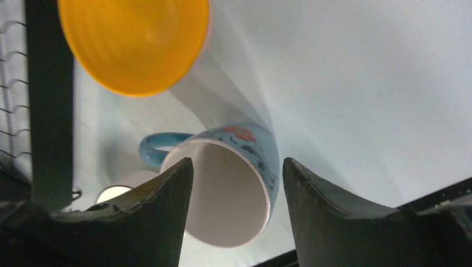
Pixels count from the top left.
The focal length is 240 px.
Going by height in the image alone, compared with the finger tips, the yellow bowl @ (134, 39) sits higher.
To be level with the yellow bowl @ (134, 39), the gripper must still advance 11.5 cm.
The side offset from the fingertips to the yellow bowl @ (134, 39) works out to 8.9 cm to the left.
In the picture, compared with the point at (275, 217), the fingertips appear higher.
